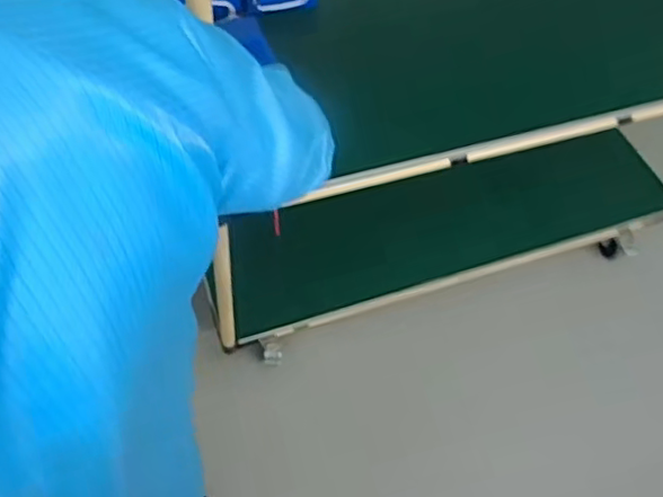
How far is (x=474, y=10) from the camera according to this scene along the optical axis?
1.478 metres

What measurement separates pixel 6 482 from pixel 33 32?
0.635ft

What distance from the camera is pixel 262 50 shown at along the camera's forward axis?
3.388 ft

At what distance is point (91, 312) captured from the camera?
30.1cm

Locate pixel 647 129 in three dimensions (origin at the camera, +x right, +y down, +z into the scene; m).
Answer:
(0.761, -0.304, 1.592)

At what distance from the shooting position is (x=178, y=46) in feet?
1.086

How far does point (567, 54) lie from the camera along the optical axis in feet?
4.807

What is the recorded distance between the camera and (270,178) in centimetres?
50.9

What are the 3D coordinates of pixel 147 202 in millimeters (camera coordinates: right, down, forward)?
(-88, -25, 314)

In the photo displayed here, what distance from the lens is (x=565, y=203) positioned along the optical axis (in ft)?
5.990

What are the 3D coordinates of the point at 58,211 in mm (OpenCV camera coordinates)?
(-112, -18, 269)

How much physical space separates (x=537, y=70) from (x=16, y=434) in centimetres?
147.6

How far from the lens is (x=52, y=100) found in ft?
0.853

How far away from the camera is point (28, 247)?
0.262 meters
